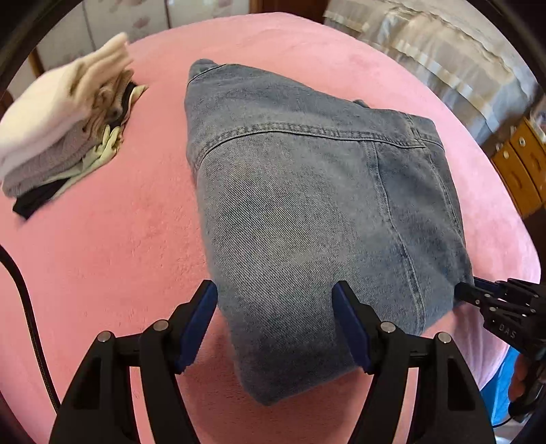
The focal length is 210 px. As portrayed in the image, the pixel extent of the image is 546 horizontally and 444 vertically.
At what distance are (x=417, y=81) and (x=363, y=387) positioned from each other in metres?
0.69

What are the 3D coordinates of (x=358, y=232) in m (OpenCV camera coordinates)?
(0.059, 0.000, 0.136)

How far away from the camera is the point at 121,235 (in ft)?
0.56

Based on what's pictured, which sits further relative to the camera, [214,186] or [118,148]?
[118,148]

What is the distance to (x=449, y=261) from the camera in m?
0.14

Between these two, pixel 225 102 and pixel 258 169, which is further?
pixel 225 102

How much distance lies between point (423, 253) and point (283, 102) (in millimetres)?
185

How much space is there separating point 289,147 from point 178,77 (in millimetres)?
362

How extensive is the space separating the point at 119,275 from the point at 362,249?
0.20 metres

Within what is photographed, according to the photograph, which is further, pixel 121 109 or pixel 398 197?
pixel 121 109

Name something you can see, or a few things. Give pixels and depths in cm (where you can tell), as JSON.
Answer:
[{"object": "black cable", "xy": [27, 308]}, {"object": "pink blanket", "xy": [113, 246], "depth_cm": 16.4}]

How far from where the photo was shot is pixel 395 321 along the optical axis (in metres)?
0.12

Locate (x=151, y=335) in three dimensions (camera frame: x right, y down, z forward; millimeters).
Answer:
(-45, 38, 63)

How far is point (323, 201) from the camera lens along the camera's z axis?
138 mm

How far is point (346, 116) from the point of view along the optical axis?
7.08 inches

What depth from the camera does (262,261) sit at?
11.8 centimetres

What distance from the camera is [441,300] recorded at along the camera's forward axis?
0.421ft

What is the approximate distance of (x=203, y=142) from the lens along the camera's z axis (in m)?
0.15
